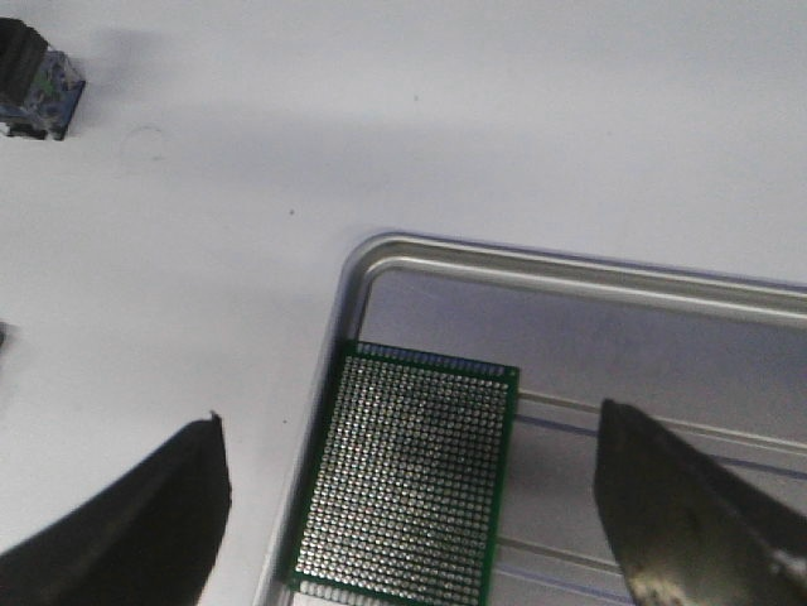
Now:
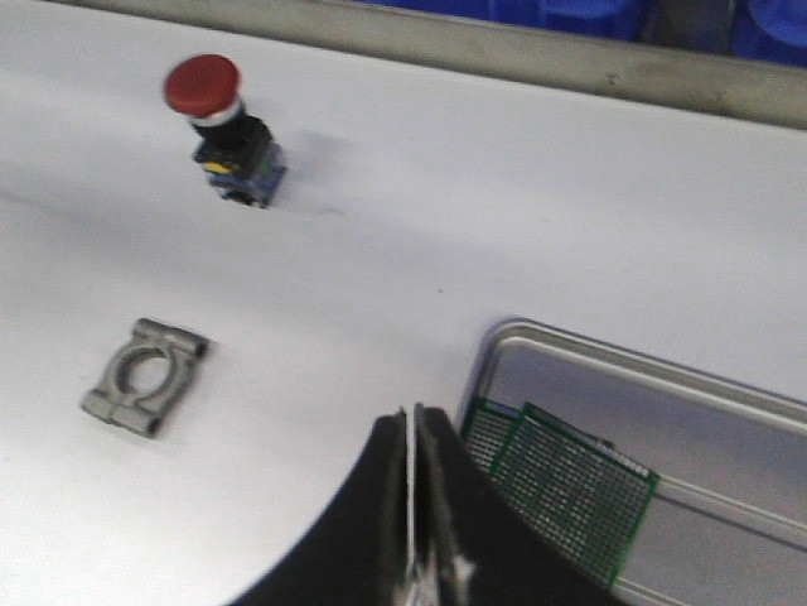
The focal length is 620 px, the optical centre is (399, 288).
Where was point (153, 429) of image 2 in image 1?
out of view
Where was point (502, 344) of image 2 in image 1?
[374, 268]
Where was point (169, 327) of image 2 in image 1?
out of view
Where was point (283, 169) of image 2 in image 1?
[80, 85]
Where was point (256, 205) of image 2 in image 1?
[50, 137]
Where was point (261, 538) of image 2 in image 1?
hidden
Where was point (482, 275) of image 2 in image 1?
[342, 183]
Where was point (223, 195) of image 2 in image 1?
[7, 131]
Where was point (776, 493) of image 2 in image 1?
[728, 405]
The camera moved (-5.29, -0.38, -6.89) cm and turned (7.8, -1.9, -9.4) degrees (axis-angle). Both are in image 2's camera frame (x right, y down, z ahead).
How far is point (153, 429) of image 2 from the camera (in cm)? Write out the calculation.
Same point in image 1: out of view, so can't triangulate
Estimated depth: about 29.0 cm
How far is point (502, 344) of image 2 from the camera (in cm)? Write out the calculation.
Same point in image 1: (374, 268)
Lens distortion: small
Corrected for the turn = (374, 268) rotated by (-7.8, 1.9, 9.4) degrees = (391, 350)
Parallax in x = 391 - 502 = -111 px
Pixels from centre = 391 - 399 = -8 px
Depth = (focal length * move right - pixels from centre * move ahead) / parallax = (620 * (-5.29) - (-8) * (-6.89)) / (-111) = (-3279.8 - 55.12) / (-111) = -3334.92 / (-111) = 30.0 cm
